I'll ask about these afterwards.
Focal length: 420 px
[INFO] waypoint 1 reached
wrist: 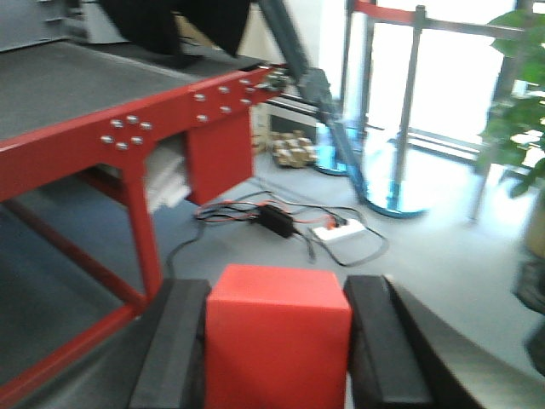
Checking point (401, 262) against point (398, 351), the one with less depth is point (398, 351).
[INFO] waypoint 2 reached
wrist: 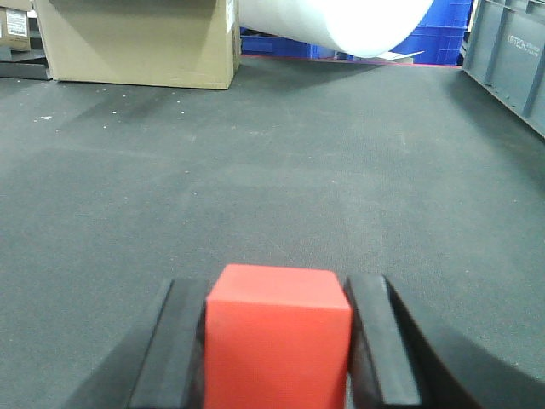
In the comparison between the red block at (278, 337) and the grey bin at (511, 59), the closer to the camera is the red block.
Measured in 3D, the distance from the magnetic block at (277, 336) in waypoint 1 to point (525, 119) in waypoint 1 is 1.5 m.
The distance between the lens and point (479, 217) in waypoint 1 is 1.9 m.
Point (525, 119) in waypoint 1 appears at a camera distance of 1.3 m.
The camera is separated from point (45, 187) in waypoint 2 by 0.6 m.
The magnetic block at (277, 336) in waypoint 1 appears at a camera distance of 0.1 m.
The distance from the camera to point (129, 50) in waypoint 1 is 1.4 m.
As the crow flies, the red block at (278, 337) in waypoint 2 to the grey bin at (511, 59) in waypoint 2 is 1.1 m.
